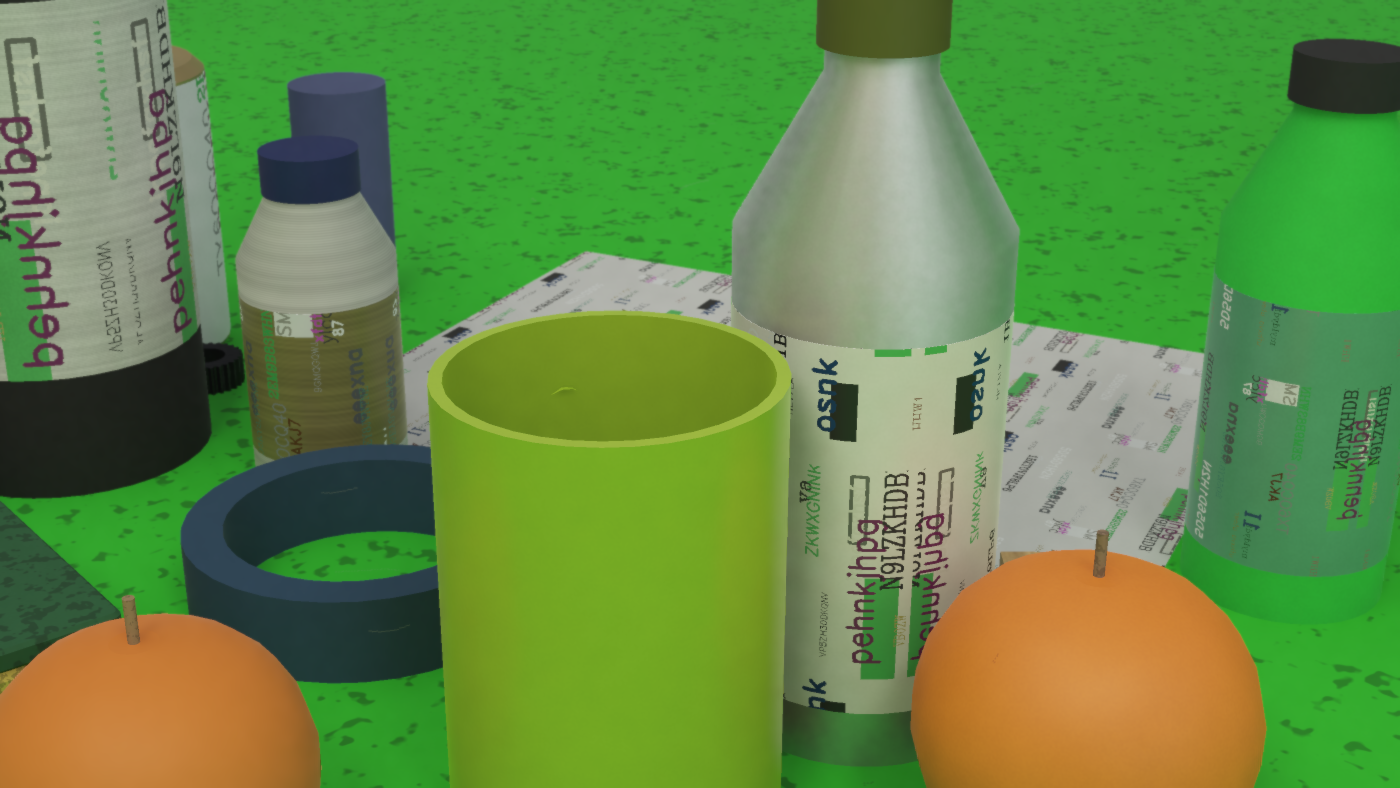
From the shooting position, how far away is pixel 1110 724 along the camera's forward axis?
369 millimetres

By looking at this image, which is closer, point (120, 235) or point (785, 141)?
point (785, 141)

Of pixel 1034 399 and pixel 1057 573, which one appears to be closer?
pixel 1057 573

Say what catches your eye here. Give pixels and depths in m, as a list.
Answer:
- mug [612,552]: 0.365 m

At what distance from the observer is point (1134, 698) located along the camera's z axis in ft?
1.213

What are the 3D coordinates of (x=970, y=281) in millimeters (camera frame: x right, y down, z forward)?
(59, -25, 407)

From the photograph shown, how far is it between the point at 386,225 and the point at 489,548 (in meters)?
0.385

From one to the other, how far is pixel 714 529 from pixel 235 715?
102mm

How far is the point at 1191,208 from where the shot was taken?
877 millimetres

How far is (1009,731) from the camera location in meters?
0.375

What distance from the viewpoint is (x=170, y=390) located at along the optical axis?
0.595 m

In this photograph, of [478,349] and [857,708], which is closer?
[478,349]

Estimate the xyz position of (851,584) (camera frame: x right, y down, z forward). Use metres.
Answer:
(0.035, 0.044, 0.430)

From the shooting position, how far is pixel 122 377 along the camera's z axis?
57.9cm

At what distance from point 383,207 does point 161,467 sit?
0.173 m

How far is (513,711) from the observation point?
0.385 m

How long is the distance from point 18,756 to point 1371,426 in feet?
1.127

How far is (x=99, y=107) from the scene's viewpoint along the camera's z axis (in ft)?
1.797
